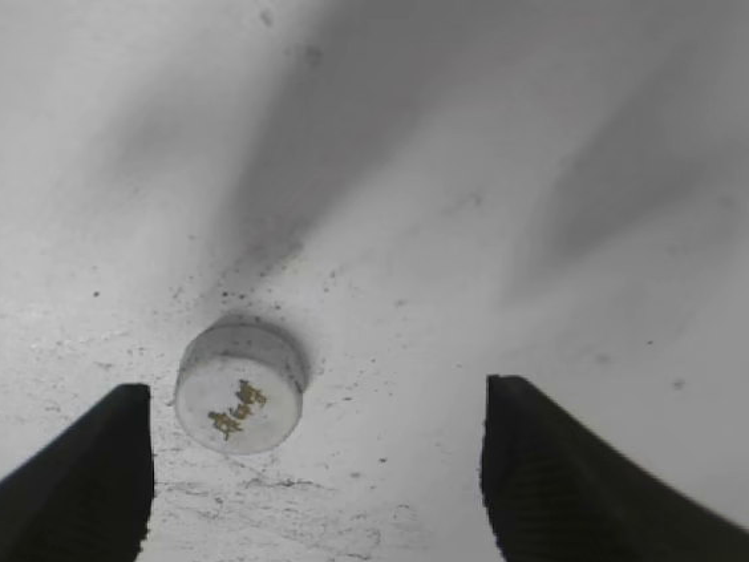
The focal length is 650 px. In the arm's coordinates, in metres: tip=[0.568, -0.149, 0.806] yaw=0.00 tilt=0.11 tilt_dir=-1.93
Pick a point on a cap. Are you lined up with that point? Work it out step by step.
Cap: at (241, 388)
Going straight down, the gripper lands at: (324, 335)
Error right in the image: about -0.017 m
Error up in the image: about -0.005 m
Image right, in the arm's axes = (cos(yaw), sin(yaw)) = (cos(0.00), sin(0.00)) = (1.000, 0.000)
Image up, in the arm's axes = (-sin(yaw), cos(yaw)) = (0.000, 1.000)
Move = error right * image right + error up * image up = -0.017 * (1.000, 0.000) + (-0.005) * (0.000, 1.000) = (-0.017, -0.005) m
New position = tip + move = (0.568, -0.149) + (-0.017, -0.005) = (0.551, -0.154) m
Distance to move = sqrt((-0.017)^2 + (-0.005)^2) = 0.018 m
Lined up (within 0.02 m)? 0.018 < 0.02, so yes
